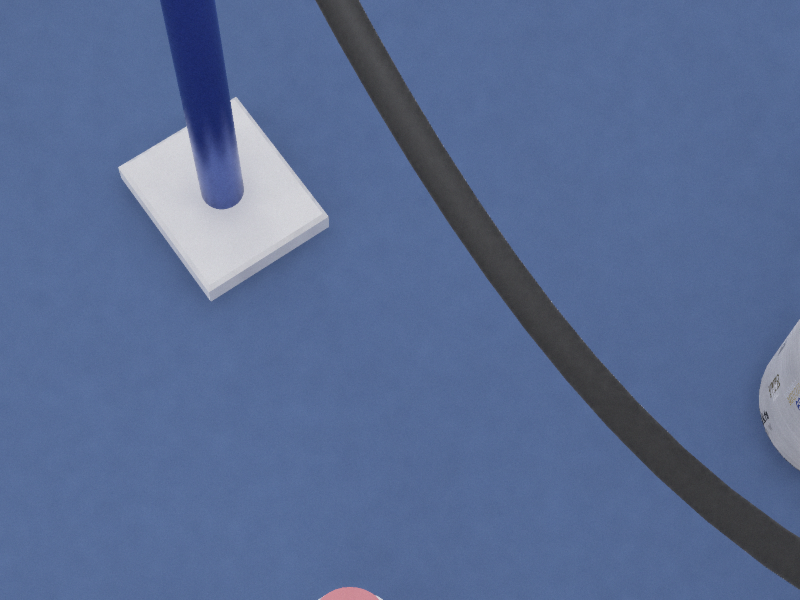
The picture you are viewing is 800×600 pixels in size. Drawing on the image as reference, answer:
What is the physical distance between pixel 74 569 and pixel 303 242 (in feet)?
0.59

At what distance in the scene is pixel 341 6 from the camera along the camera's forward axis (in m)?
0.43

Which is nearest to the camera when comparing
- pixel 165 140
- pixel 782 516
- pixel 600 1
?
pixel 782 516

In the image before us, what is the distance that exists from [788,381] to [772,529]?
28.3 centimetres

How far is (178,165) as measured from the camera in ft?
2.38

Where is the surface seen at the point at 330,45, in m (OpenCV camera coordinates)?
(-0.034, -0.126, 0.770)

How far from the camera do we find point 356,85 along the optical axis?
2.498 feet

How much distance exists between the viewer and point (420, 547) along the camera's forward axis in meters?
0.68

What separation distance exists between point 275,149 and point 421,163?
0.30m

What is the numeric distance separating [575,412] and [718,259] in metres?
0.10

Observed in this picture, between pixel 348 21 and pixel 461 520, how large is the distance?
308mm

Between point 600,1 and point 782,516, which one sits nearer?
point 782,516

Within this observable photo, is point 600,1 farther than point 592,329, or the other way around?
point 600,1

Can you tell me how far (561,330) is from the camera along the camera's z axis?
42.8cm

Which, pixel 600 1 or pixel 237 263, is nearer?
pixel 237 263

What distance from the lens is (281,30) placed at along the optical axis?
2.534ft

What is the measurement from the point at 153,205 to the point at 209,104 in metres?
0.10

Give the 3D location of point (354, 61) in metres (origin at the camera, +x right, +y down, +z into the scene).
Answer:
(-0.013, -0.066, 0.432)

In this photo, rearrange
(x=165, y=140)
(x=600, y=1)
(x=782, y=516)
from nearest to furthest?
1. (x=782, y=516)
2. (x=165, y=140)
3. (x=600, y=1)

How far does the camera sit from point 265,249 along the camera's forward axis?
0.71 m

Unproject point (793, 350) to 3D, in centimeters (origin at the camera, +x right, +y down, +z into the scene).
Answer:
(16.3, 2.1, 64.4)

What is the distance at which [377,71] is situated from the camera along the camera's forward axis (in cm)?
43.1

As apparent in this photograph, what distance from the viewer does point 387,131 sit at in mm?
752
